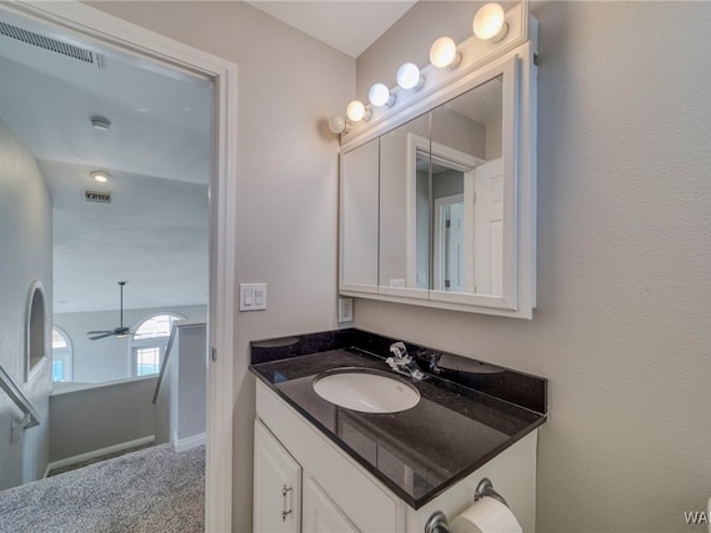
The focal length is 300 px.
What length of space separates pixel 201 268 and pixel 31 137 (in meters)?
3.34

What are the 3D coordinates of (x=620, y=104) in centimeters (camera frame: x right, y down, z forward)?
(65, -40, 75)

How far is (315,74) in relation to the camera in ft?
4.75

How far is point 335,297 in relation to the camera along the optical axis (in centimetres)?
152

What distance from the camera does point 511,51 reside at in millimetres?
866

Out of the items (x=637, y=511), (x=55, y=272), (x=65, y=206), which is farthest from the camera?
(x=55, y=272)

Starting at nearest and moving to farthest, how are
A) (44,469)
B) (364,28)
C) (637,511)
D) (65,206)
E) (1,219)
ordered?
1. (637,511)
2. (364,28)
3. (1,219)
4. (44,469)
5. (65,206)

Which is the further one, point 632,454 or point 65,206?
point 65,206

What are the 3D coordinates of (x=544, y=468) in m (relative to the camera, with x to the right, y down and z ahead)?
(0.55, 0.59, 0.88)

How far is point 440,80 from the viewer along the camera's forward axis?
1.06m

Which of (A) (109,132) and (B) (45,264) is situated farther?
(B) (45,264)

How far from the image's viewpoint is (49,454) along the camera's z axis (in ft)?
10.7

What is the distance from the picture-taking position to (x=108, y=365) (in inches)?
267

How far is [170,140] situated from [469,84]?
229cm

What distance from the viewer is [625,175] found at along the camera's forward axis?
0.74 metres

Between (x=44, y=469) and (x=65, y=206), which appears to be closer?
(x=44, y=469)

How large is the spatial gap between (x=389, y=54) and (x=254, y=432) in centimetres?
178

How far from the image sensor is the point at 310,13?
1.30 m

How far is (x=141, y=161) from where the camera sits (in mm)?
2725

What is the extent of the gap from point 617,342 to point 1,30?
2480 millimetres

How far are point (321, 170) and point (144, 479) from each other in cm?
209

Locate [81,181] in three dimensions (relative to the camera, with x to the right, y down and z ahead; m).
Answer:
(-2.81, -0.87, 3.10)

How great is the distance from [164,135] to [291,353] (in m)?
2.00
